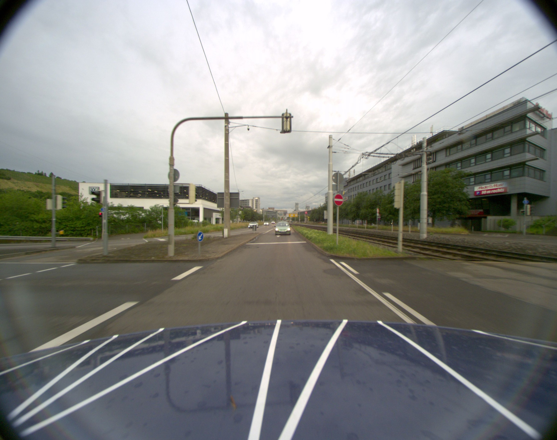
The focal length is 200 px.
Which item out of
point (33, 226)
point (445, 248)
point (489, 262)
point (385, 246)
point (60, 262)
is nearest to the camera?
point (489, 262)

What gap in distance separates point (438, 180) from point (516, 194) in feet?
42.1

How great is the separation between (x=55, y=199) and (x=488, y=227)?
56636 mm

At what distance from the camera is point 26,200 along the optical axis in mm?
19085

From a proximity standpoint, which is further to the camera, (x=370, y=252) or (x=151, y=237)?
(x=151, y=237)

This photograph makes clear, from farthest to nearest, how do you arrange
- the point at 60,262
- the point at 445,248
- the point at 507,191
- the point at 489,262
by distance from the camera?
the point at 507,191 → the point at 445,248 → the point at 60,262 → the point at 489,262

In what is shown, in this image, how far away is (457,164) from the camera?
1562 inches

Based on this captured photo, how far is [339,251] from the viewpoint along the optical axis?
8439 millimetres

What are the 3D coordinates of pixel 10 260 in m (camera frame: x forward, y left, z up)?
(8.84, 12.18, -1.73)

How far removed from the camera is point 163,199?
59805mm

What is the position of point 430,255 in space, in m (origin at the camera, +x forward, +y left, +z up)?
(10.30, -7.97, -1.74)

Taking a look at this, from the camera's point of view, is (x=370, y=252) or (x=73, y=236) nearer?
(x=370, y=252)

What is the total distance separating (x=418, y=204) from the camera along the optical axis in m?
32.3

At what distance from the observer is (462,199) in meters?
29.4

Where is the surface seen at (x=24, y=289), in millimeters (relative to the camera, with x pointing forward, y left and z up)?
(5110, 6667, -1766)

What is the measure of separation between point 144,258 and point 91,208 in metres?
19.3

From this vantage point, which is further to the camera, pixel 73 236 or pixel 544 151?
pixel 544 151

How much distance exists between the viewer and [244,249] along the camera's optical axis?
1182 centimetres

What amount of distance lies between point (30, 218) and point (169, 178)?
77.1 feet

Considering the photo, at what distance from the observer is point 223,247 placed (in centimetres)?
1246

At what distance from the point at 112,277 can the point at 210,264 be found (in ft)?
9.89

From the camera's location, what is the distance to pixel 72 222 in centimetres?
2099

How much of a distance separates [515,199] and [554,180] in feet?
31.9
